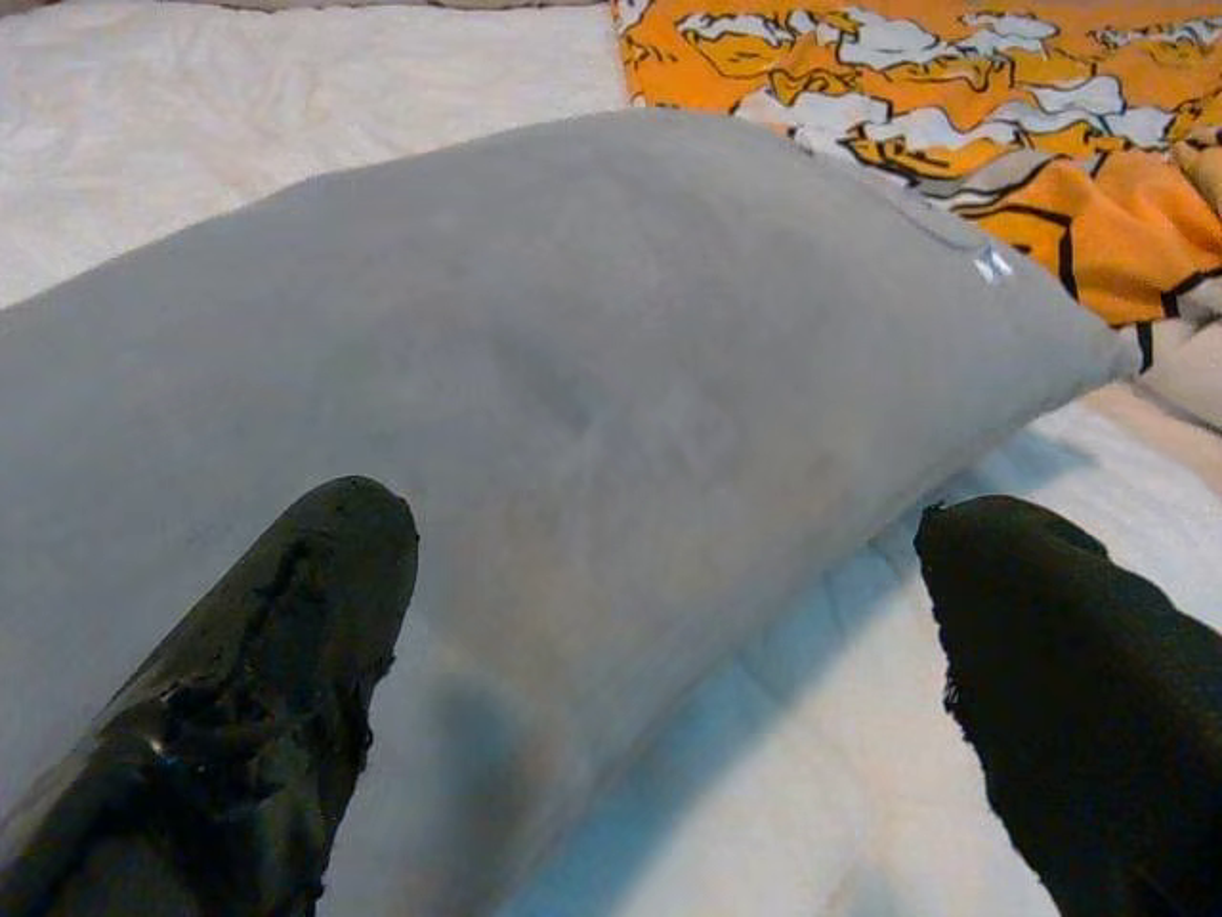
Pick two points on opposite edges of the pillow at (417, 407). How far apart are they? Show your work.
Actual size ≈ 17.8 cm
Endpoints: (248, 207), (670, 705)
Size in the image = sqrt((670 - 248)^2 + (705 - 207)^2) = 653 px
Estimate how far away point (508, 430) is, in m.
0.165
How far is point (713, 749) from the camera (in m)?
0.253
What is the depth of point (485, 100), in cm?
68.0
